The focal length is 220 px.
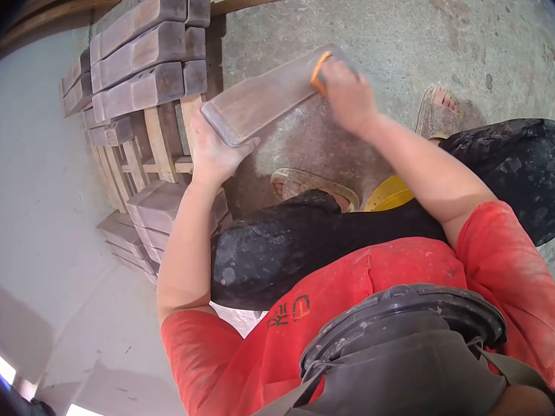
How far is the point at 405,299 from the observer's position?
8.2cm

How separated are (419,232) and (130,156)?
0.887 m

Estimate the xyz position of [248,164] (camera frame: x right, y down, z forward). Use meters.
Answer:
(-0.088, -0.130, 0.648)

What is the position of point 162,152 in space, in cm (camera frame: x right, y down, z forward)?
(-36.1, -17.1, 59.6)

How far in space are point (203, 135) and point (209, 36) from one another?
430 mm

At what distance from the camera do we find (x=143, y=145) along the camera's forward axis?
77.5 centimetres

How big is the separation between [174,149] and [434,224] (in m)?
0.794

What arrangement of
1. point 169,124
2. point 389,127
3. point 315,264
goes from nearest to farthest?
point 389,127 → point 315,264 → point 169,124

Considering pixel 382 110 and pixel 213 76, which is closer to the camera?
pixel 382 110

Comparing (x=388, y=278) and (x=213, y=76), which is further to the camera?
(x=213, y=76)

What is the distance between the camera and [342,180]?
0.572 m

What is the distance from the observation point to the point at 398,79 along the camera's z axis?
14.93 inches

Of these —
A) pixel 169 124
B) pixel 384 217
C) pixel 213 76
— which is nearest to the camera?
pixel 384 217

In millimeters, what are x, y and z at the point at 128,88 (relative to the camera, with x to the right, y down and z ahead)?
(-315, -247, 323)

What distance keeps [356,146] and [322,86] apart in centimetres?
24.0

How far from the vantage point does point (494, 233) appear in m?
0.128

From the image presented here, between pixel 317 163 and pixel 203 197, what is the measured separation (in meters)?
0.366

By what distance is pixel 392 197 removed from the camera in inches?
18.19

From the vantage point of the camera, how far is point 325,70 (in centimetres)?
31.7

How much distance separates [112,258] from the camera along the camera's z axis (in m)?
0.919

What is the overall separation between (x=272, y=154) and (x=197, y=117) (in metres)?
0.339

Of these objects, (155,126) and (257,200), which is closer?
(155,126)

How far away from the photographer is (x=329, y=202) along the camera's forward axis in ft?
1.624
